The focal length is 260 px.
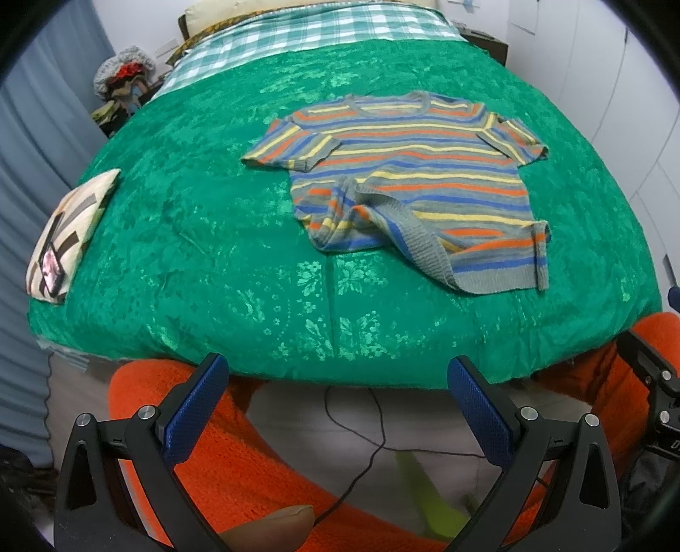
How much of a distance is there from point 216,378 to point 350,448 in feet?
2.293

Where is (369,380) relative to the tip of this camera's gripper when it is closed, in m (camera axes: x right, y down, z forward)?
(0.037, 0.075, 0.148)

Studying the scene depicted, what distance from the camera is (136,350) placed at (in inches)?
13.07

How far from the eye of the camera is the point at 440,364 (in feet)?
0.869

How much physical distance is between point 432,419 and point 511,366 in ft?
1.599

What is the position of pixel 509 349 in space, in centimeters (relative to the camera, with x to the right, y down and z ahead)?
(20.3, 8.0, 25.4)

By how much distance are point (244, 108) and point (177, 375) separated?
2.102 feet

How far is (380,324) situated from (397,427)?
53.4 cm

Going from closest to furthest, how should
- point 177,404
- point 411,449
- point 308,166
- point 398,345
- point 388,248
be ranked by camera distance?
point 177,404
point 398,345
point 388,248
point 308,166
point 411,449

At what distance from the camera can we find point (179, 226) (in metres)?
0.389

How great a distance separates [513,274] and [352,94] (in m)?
0.499

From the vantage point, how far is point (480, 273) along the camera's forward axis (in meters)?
0.279

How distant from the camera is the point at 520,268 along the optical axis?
27.1 cm

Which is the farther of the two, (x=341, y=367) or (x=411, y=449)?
(x=411, y=449)

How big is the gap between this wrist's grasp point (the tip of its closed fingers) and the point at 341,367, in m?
0.159

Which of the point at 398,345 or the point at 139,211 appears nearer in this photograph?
the point at 398,345

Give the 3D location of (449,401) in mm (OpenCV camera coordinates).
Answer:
(326, 347, 657)

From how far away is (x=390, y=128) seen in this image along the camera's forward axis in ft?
1.386

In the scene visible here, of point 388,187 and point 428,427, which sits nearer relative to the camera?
point 388,187

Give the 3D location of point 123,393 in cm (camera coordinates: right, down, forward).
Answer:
(-24.0, 12.7, 20.4)

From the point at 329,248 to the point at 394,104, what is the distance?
1.279ft

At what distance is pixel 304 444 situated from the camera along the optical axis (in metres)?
0.658

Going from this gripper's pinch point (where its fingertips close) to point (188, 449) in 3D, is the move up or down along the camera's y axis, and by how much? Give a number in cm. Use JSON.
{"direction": "down", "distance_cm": 2.4}

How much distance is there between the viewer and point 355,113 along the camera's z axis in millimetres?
460

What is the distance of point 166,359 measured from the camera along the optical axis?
322 millimetres

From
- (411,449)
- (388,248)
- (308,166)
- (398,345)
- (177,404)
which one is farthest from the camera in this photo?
(411,449)

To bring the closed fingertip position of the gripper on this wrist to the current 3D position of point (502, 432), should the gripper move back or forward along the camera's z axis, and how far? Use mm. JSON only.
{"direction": "back", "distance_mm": 71}
